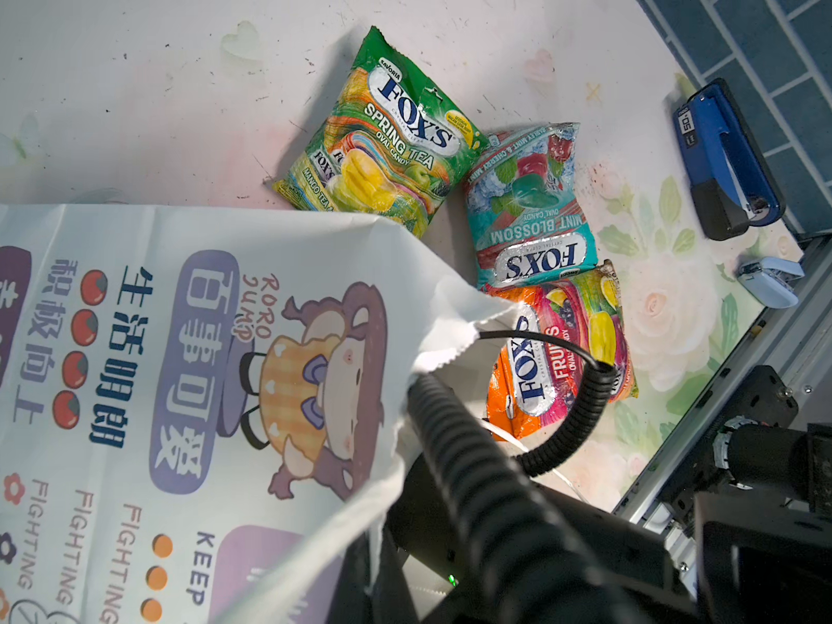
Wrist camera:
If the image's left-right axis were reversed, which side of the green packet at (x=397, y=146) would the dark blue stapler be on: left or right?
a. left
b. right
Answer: a. left
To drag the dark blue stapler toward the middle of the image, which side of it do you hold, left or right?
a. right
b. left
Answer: b. left
